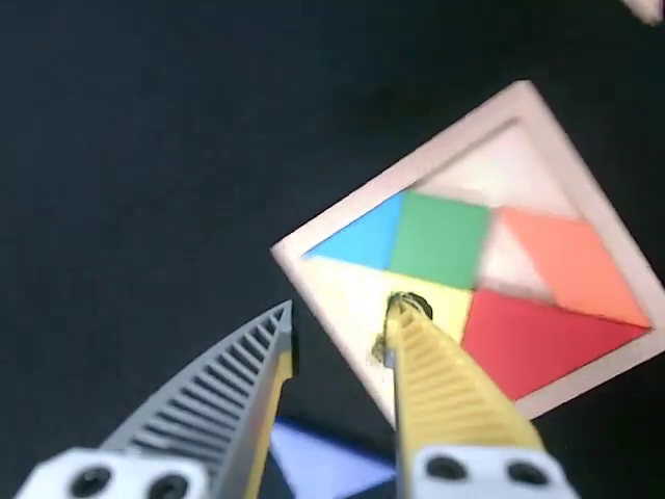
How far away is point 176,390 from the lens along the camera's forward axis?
0.298 ft

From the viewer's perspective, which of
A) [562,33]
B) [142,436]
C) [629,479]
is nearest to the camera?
[142,436]

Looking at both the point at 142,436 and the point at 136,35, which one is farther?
the point at 136,35

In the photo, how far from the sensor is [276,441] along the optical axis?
0.208 m

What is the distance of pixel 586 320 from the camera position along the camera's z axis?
186 millimetres

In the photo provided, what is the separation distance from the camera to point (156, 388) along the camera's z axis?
0.217 metres

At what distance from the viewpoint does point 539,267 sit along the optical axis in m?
0.190

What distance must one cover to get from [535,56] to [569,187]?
0.051 metres

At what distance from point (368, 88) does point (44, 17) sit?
0.141m

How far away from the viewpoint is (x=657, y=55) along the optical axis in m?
0.173

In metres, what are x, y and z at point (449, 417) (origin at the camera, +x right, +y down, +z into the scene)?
(0.023, 0.032, 0.086)

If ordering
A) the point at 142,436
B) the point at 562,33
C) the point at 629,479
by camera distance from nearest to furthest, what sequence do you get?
the point at 142,436, the point at 562,33, the point at 629,479

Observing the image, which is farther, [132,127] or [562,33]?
[132,127]

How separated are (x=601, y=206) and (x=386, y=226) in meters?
0.082

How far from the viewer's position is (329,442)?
20.7 cm

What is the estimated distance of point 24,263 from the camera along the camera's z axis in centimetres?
22.0

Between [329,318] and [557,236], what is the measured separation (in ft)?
0.315

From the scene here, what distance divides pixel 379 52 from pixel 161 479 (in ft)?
0.547

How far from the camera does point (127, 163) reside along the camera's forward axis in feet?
0.678

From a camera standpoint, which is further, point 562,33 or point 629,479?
point 629,479

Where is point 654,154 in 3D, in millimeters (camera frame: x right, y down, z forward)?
(126, -34, 179)

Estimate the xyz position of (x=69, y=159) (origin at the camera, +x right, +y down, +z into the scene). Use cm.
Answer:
(-11.1, -3.7, 20.9)

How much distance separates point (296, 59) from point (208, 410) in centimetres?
14.8
